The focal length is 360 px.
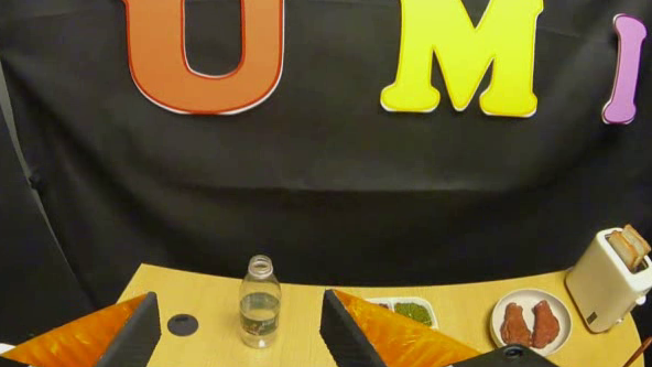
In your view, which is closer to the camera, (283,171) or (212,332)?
(212,332)

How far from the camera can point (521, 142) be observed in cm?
62.5

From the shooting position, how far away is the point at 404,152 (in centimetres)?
64.9

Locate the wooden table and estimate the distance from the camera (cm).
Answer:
(212, 328), 51.9 cm

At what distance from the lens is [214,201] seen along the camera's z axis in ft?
2.126

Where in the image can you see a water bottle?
(259, 301)

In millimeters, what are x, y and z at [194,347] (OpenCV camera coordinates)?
(-193, 309, 484)

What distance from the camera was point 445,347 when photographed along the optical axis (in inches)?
4.03

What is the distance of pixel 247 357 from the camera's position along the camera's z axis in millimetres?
478

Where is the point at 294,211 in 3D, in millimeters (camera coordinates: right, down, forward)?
(-59, 61, 675)

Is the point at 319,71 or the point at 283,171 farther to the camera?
the point at 283,171

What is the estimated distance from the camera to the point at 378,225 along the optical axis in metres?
0.709

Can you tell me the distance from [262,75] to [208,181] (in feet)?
0.798

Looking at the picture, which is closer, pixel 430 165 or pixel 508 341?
pixel 508 341

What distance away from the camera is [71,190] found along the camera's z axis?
612mm

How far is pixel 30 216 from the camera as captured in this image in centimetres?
56.8

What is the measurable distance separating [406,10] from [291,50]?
0.706 feet

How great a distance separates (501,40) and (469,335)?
59.2 centimetres

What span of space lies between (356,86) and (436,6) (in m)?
0.221
